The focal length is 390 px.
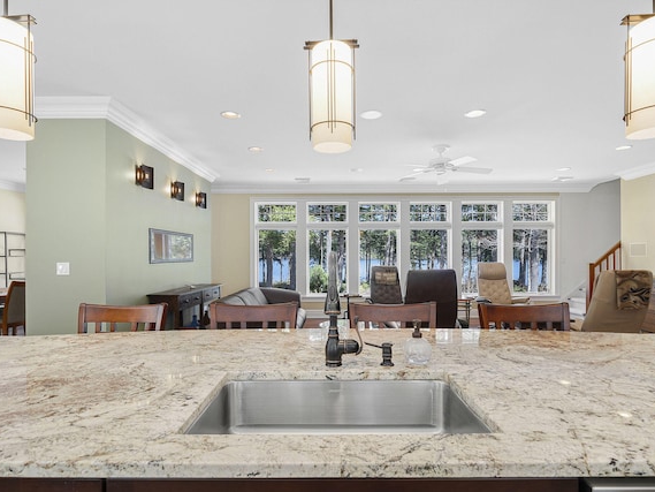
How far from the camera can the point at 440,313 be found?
167 inches

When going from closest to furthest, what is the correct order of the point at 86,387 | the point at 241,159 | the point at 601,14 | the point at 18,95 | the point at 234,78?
the point at 86,387
the point at 18,95
the point at 601,14
the point at 234,78
the point at 241,159

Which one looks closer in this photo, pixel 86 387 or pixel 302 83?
pixel 86 387

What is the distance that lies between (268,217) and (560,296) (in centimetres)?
587

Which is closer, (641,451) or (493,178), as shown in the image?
(641,451)

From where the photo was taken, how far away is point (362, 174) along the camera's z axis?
643cm

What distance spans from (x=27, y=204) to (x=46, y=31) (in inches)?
66.6

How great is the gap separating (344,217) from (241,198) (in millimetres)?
2014

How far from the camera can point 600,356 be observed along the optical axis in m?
1.32

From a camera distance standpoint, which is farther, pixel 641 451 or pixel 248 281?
pixel 248 281

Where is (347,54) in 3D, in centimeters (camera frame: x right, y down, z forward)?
(7, -66, 134)

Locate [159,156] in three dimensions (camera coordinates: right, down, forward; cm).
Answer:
(-190, -102, 448)

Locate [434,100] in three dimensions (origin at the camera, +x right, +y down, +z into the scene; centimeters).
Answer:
(92, -124, 329)

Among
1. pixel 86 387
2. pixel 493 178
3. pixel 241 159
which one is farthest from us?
pixel 493 178

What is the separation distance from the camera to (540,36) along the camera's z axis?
231 centimetres

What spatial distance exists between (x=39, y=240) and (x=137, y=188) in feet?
3.09

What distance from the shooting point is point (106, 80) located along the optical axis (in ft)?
9.68

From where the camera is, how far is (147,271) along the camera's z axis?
4.15 metres

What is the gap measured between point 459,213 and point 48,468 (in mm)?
7513

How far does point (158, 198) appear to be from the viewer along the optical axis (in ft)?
14.6

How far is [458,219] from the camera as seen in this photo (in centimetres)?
747

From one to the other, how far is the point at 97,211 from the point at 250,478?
10.9ft

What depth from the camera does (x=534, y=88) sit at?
302 centimetres
